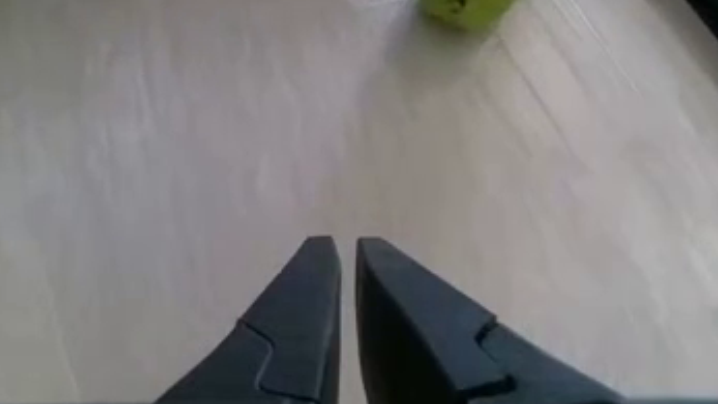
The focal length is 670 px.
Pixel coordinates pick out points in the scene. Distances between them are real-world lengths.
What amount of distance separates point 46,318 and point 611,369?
17.6 cm

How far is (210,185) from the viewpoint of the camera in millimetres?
215

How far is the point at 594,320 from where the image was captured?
0.237m

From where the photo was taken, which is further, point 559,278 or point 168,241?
point 559,278

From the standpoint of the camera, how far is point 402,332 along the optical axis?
7.8 cm

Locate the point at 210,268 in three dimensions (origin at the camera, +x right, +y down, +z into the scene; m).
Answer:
(-0.046, 0.020, 0.203)

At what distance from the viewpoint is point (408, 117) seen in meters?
0.252

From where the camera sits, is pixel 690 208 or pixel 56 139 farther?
pixel 690 208

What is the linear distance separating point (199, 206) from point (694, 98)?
8.72 inches

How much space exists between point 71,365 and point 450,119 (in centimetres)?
15.7

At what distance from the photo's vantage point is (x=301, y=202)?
0.223m

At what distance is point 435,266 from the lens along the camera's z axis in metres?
0.227

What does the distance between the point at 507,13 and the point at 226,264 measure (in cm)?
17.1

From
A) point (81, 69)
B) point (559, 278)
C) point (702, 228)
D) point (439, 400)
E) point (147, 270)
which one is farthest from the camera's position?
point (702, 228)

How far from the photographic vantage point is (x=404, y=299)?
8.3 cm

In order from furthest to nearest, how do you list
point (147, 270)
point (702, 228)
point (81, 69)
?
point (702, 228) > point (81, 69) > point (147, 270)

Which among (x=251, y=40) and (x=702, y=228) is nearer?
(x=251, y=40)

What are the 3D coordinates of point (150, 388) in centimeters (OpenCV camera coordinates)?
(-5.7, 5.1, 18.3)

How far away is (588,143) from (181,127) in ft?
0.519

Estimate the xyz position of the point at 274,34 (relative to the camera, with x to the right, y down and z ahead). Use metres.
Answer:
(-0.033, -0.064, 0.251)

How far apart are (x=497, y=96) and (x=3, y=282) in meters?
0.189

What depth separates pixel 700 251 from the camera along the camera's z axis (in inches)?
10.41

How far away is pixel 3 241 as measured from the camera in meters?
0.187
